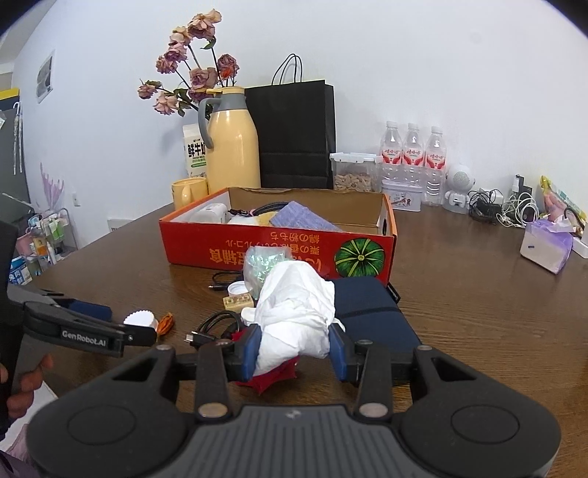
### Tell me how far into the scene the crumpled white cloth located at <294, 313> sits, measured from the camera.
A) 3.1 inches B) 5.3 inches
B

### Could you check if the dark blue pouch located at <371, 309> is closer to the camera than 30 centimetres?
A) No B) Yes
B

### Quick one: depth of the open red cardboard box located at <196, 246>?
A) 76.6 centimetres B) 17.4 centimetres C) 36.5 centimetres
C

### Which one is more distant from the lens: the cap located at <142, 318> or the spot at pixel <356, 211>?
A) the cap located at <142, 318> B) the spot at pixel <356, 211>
B

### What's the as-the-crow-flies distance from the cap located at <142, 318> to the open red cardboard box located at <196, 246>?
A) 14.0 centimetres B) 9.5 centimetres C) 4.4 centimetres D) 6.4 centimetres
A

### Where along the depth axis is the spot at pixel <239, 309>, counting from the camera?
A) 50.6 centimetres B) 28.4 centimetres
B

